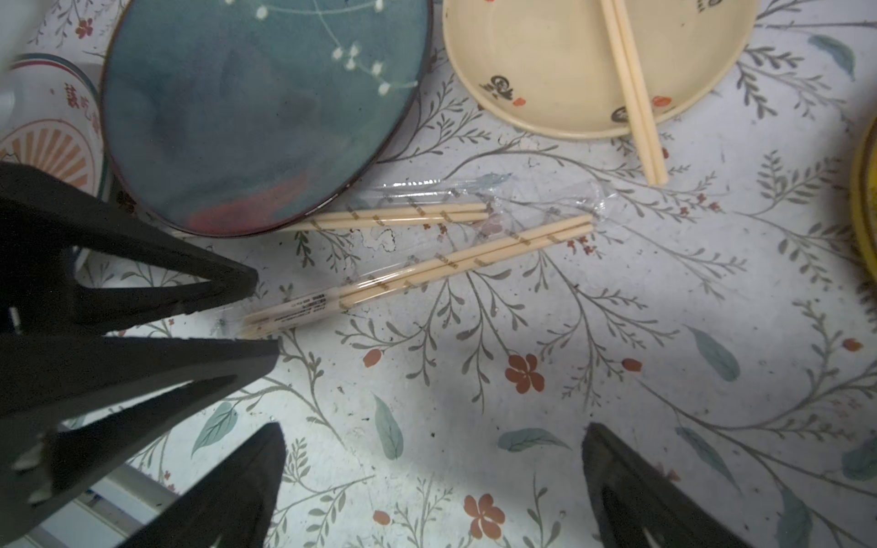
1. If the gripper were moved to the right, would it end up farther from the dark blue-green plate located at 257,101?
Yes
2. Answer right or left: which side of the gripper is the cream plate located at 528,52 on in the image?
right
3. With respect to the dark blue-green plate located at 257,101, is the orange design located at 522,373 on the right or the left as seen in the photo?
right
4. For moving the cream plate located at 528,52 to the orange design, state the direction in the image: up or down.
down
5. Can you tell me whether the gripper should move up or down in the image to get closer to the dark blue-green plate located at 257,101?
up
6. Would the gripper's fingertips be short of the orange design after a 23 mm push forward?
Yes
